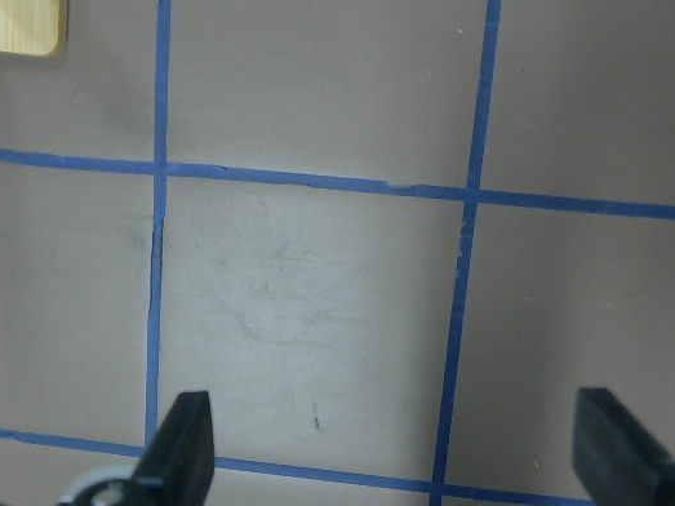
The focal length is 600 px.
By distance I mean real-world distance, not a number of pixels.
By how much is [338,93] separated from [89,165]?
0.20m

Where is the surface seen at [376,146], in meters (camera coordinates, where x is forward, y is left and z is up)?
(0.450, -0.029, 0.079)

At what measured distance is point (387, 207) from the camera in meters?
0.46

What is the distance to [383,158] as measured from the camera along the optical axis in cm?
45.1

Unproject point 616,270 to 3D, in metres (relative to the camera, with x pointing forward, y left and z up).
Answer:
(0.447, -0.208, -0.013)

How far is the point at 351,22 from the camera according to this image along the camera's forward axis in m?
0.44

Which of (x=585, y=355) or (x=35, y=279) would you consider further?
(x=35, y=279)

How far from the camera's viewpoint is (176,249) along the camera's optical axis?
47.7 cm

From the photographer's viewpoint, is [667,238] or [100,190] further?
[100,190]

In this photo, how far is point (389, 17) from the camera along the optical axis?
435mm

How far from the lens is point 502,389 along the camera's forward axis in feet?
1.54

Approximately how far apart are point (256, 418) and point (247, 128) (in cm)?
23.2

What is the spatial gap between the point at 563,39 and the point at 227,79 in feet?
0.80

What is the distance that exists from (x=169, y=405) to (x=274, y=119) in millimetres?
248

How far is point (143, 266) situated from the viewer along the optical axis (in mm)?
482

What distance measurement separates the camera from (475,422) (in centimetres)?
47.6

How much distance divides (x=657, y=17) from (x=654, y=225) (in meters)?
0.15

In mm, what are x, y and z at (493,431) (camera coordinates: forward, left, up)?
(476, -124, -142)

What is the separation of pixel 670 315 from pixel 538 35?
229 mm

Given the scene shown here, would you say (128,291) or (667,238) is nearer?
(667,238)

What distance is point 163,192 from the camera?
47.1 cm
